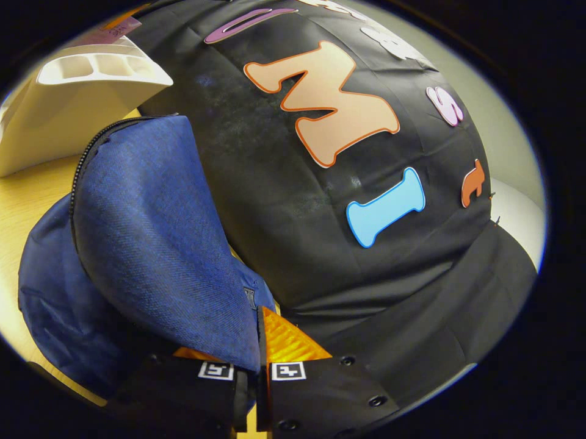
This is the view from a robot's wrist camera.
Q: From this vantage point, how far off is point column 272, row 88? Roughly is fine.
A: 39cm
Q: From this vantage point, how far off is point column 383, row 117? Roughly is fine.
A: 43cm
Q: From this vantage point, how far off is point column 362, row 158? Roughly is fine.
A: 48cm
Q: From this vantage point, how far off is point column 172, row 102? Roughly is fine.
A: 38cm
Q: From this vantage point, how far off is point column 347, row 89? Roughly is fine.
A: 39cm
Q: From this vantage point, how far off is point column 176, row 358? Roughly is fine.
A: 5cm
